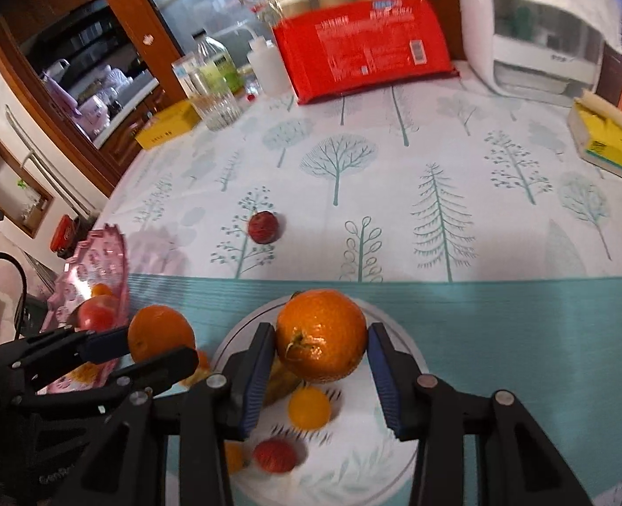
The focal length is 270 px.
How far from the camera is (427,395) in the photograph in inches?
2.69

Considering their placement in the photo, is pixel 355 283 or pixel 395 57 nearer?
pixel 355 283

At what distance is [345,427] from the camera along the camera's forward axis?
17.5 centimetres

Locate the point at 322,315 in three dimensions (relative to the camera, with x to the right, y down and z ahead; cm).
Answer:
(0.5, 2.6, 11.0)

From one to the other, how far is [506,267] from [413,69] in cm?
35.0

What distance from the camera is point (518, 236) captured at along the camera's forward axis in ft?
0.668

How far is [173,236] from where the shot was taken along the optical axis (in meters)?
0.345

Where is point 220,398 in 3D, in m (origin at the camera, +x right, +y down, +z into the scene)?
(-0.028, 0.044, 0.070)

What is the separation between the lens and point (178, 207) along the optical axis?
37.6 centimetres

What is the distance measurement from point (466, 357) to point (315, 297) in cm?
14.5

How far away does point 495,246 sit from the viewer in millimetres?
208

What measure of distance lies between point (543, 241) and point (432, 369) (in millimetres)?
170

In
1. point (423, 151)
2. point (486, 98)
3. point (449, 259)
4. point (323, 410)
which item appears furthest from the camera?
point (486, 98)

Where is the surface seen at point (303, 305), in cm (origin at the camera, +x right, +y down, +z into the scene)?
(-0.3, 2.3, 11.7)

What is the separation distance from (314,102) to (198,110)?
0.747ft

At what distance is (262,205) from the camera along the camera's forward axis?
1.043 feet

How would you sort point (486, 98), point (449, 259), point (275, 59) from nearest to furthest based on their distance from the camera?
point (449, 259) < point (486, 98) < point (275, 59)

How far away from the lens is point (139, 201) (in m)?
0.438

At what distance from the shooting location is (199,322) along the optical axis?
0.859 feet

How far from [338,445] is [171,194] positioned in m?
0.426

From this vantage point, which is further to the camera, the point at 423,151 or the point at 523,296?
the point at 423,151

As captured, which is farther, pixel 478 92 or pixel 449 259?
pixel 478 92

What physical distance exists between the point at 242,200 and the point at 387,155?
0.189 m
